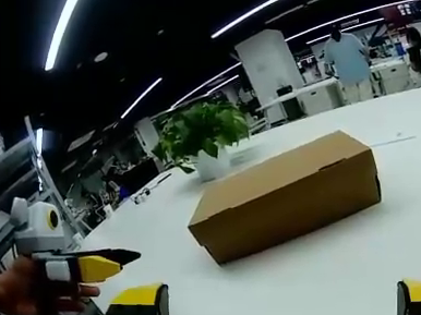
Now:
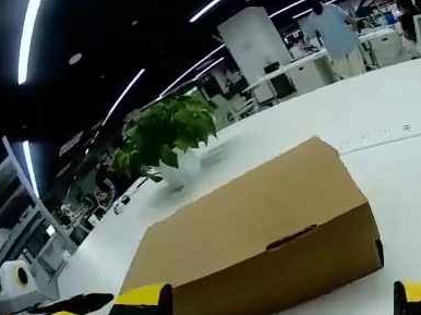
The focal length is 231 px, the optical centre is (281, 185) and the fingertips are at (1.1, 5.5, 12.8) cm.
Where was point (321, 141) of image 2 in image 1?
[343, 133]
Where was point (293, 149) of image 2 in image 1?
[322, 138]
